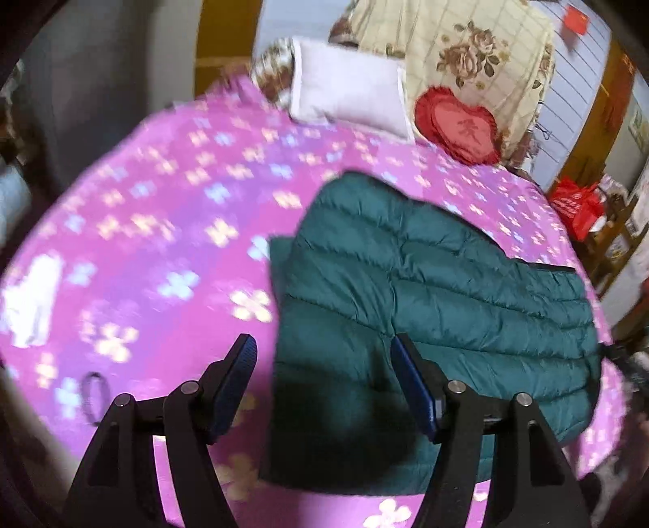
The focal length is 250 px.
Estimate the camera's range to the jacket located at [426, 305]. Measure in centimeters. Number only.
16.1
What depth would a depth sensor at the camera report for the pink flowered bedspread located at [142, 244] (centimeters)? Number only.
25.0
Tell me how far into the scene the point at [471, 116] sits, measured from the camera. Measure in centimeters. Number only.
78.5
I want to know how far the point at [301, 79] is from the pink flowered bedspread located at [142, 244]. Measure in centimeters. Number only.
67.2
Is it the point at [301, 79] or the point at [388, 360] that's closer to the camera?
point at [388, 360]
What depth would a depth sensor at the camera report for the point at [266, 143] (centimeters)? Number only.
46.7
